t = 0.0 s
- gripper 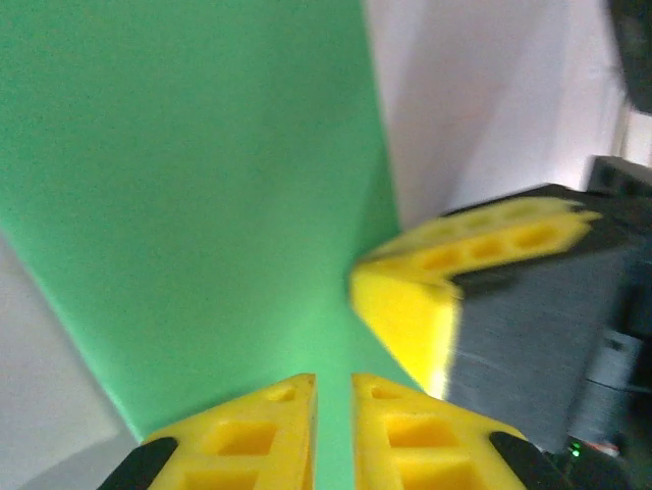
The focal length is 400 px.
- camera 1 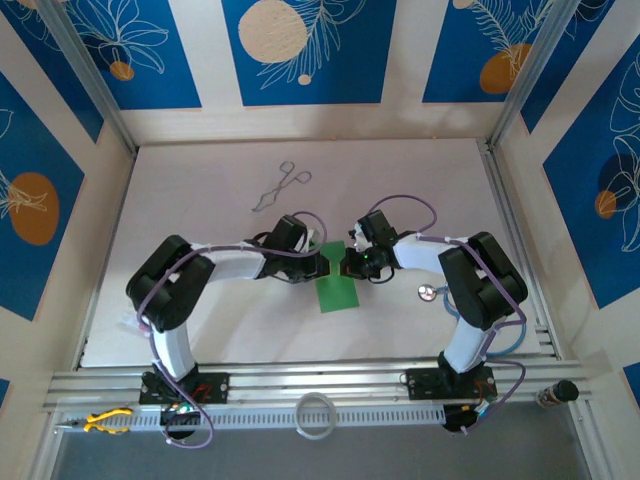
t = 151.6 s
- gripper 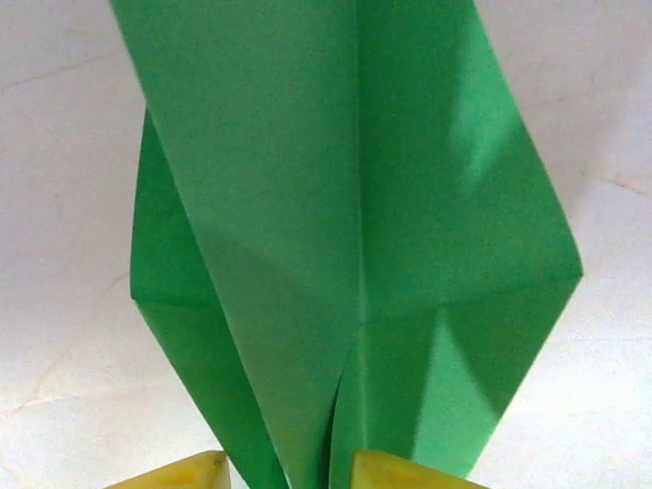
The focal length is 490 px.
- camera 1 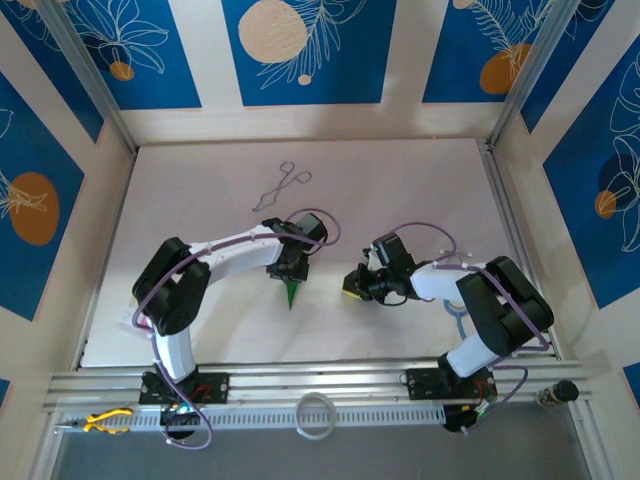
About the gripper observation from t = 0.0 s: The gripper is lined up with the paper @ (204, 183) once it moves 28 mm to the left and 46 mm up.
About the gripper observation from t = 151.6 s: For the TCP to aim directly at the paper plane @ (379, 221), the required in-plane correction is 18 mm to the right and 43 mm up.
